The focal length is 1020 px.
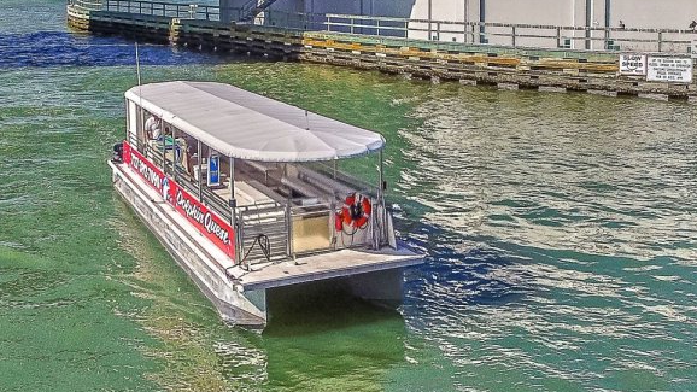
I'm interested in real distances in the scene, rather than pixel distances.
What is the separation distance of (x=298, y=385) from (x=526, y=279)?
214 inches

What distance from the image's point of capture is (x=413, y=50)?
143 ft

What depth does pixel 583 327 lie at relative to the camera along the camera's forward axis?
49.5 ft

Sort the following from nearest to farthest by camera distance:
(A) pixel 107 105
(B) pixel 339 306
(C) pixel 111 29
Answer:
(B) pixel 339 306
(A) pixel 107 105
(C) pixel 111 29

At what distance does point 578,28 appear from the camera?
4110cm

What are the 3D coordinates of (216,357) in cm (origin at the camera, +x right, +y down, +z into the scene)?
(-180, 218, 1398)

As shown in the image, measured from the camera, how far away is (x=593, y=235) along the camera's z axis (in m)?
19.6

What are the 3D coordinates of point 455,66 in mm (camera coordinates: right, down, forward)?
(4408, -5346, 41951)

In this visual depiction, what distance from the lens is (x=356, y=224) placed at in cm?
1509

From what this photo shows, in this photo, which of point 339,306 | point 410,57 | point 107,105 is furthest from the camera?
point 410,57

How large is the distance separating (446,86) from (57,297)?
27.3 meters

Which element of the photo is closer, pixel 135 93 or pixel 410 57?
pixel 135 93

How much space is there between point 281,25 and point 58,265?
136 ft

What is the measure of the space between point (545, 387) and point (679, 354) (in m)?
2.31

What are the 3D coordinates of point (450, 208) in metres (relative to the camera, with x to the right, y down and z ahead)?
(2.14, 0.24, 21.66)

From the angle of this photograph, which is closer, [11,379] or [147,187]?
[11,379]

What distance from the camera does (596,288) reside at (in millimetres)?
16718

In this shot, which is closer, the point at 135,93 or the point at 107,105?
the point at 135,93

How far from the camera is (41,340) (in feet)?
47.4

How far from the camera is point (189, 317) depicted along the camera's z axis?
50.4ft

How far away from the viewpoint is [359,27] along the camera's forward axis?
166 ft

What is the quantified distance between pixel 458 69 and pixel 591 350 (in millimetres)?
28606

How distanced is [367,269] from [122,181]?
8585 mm
